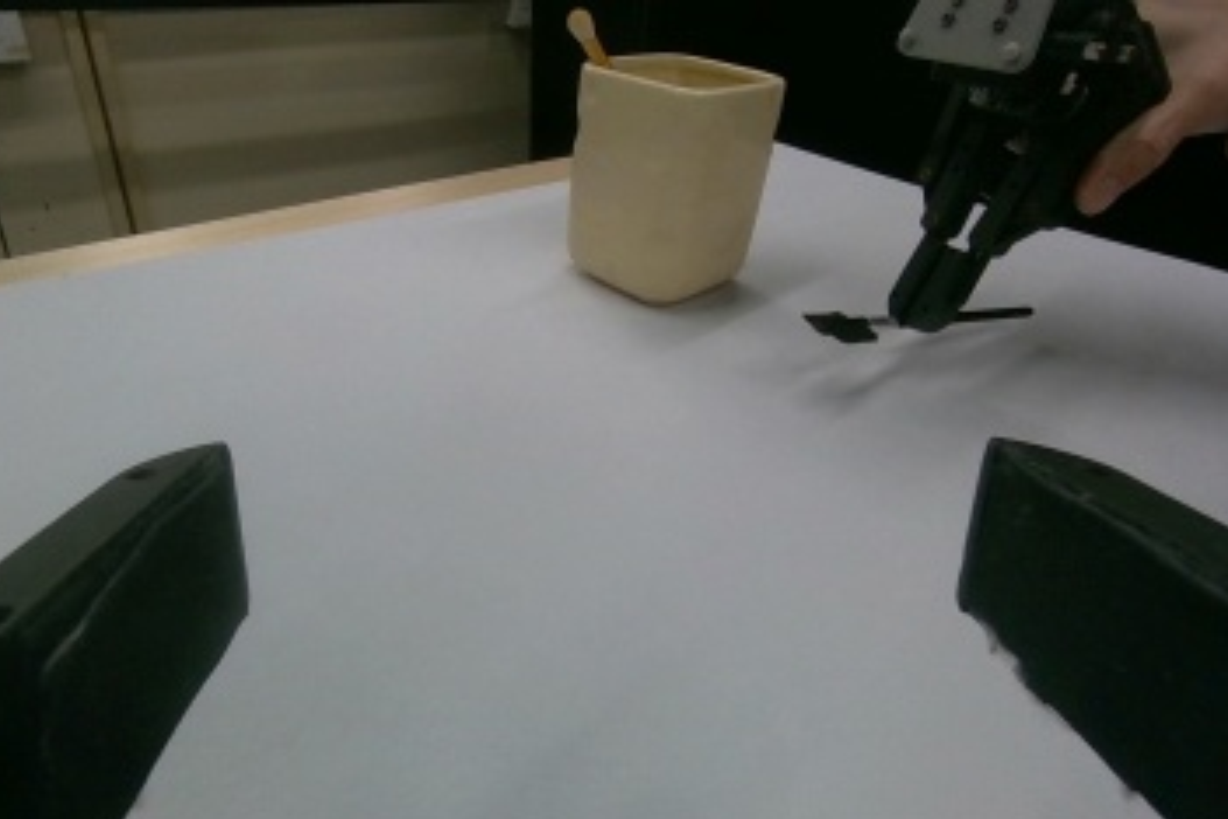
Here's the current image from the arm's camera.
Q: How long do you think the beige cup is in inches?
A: around 5.5 inches
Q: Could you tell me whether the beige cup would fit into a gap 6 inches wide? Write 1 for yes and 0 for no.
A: 1
